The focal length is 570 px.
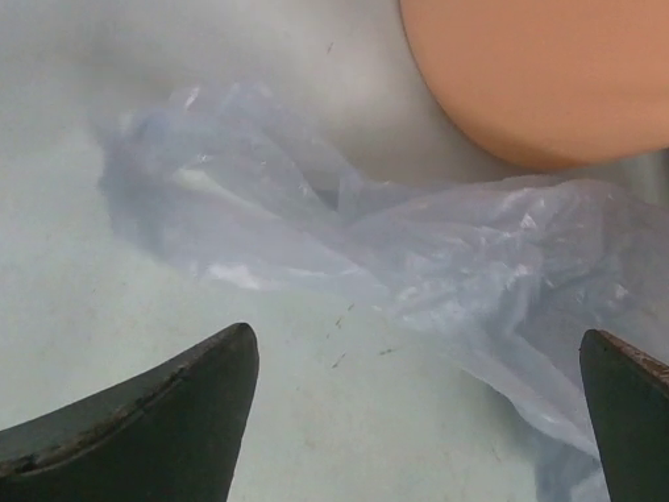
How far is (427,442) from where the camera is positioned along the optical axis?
1.054 feet

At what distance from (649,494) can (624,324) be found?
0.758 feet

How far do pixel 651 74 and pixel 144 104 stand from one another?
233mm

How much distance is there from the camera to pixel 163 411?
0.337ft

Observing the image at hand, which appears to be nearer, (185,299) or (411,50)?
(185,299)

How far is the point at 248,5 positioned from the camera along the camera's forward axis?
0.303 meters

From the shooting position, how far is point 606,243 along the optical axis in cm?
30.4

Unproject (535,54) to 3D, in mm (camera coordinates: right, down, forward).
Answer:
(102, -100, 279)

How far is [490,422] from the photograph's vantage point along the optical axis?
348 mm

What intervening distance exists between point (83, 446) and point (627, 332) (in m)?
0.298

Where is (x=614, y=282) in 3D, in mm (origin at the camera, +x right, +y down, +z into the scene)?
(159, 18, 303)

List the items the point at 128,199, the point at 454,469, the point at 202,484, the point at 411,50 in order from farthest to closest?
the point at 411,50 > the point at 454,469 > the point at 128,199 > the point at 202,484

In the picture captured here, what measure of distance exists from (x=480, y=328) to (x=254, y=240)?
0.121 m

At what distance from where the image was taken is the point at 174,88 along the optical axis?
278 millimetres

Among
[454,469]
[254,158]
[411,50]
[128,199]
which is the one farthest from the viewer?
[411,50]

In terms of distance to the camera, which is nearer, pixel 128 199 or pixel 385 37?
pixel 128 199

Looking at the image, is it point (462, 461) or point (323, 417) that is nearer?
point (323, 417)

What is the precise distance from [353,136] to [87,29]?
0.134 m

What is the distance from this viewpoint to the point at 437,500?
320 mm

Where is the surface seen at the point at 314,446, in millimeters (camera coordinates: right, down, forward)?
(-10, 99, 287)

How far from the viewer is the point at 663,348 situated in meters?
0.307

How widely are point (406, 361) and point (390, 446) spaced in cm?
4.8

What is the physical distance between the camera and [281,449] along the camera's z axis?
27.9cm
